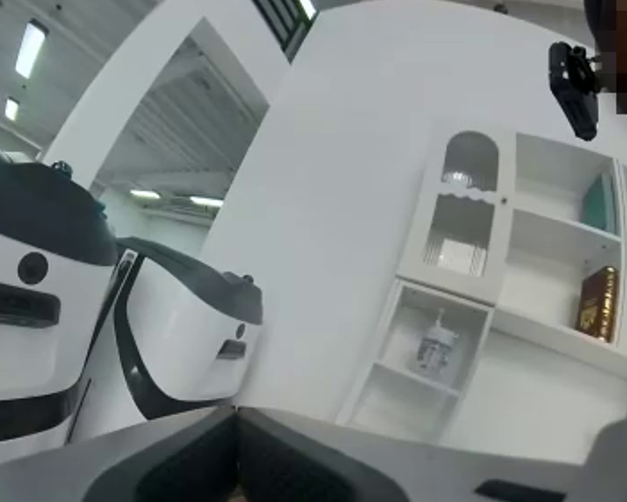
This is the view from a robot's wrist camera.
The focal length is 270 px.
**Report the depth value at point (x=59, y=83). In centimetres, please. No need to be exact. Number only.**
203

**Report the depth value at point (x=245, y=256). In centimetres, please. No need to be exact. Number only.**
142

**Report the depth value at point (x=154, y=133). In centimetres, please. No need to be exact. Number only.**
302

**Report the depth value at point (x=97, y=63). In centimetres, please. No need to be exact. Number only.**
171

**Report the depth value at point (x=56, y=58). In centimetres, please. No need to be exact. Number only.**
166

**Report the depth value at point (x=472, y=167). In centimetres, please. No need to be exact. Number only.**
94

